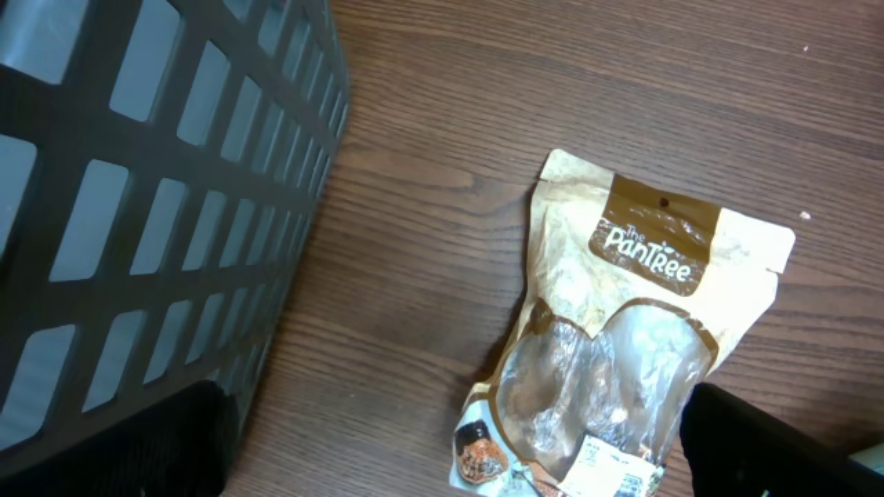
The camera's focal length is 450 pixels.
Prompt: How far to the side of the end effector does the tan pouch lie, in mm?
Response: 130 to the right

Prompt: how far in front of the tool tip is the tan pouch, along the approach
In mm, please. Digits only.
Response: 173

